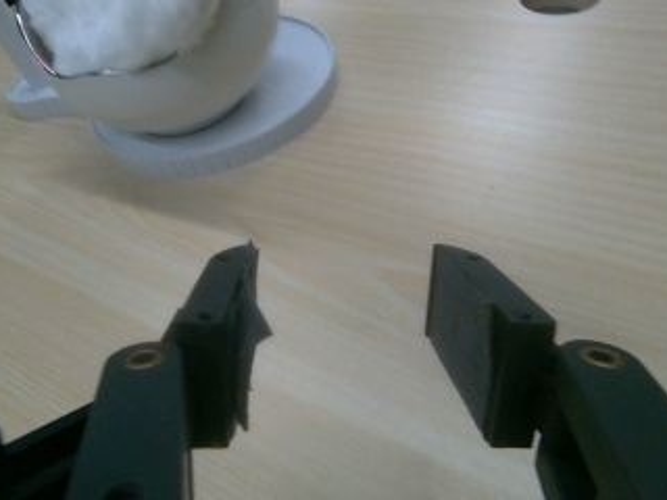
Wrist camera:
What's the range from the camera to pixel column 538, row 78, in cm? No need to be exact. 27 cm, roughly.
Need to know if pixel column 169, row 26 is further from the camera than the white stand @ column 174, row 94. No
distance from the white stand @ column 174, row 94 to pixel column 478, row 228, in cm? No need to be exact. It comes to 16 cm.
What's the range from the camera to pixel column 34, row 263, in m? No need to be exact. Somewhere near 0.24 m.
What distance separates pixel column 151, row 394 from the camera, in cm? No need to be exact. 6 cm or so.
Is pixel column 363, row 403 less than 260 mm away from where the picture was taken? Yes
